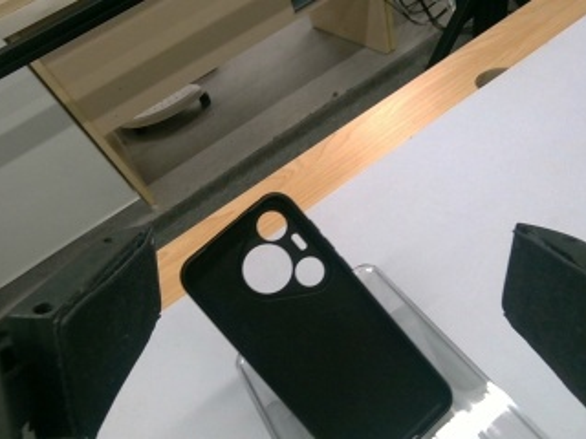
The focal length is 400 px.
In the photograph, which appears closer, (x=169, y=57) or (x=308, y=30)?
(x=169, y=57)

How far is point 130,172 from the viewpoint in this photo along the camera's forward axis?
136.9 cm

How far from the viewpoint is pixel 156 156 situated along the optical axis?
5.594 feet

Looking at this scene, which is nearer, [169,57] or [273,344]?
[273,344]

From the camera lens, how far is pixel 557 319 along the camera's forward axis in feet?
0.266

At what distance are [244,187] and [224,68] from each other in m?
0.935

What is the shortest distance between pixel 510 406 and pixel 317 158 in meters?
0.308

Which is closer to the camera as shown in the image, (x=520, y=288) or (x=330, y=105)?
(x=520, y=288)

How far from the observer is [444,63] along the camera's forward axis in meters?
0.510

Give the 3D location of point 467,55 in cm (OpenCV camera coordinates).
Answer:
(22.3, -20.9, 50.5)

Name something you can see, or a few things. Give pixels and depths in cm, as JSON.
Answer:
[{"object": "case", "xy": [310, 321], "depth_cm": 23.1}]

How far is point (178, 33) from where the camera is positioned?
122.9 cm

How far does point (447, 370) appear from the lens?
25.5cm

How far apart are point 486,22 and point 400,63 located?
334 mm

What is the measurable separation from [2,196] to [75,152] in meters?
0.246

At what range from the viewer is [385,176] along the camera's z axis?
38.5 cm

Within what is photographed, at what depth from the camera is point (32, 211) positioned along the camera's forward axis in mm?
1246

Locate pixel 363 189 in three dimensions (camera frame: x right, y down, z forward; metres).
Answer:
(0.068, -0.029, 0.383)
